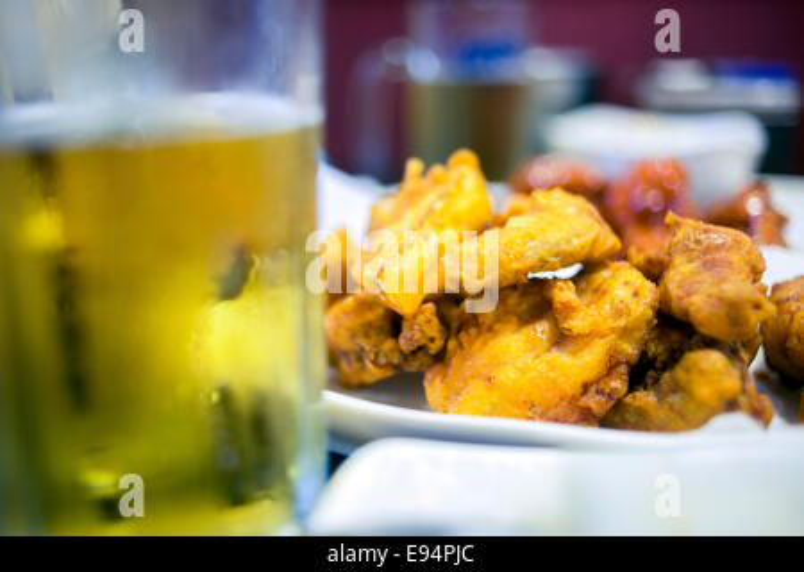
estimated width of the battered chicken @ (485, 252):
3.8cm
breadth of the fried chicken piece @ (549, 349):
4.3cm
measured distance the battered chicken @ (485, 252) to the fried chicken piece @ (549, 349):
3.3cm
